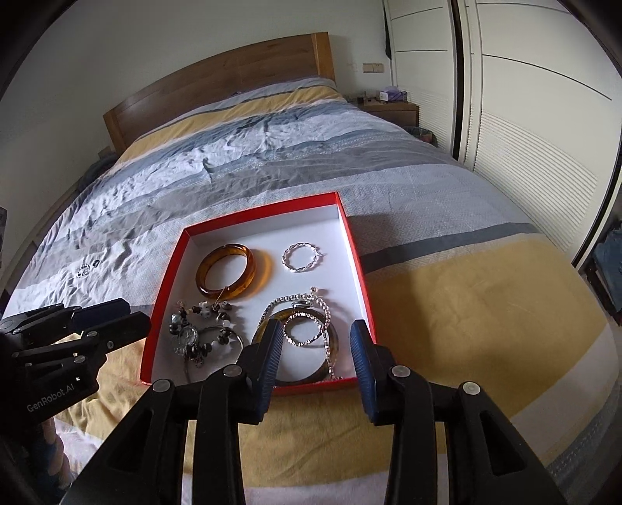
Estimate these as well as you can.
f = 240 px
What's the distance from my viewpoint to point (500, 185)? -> approx. 850 millimetres
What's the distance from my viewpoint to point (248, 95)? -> approx. 1155 millimetres
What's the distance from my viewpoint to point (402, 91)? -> approx. 1326 millimetres
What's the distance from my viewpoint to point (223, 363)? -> approx. 190 millimetres
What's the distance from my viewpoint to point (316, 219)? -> approx. 289 millimetres
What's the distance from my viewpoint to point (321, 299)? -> approx. 217 millimetres
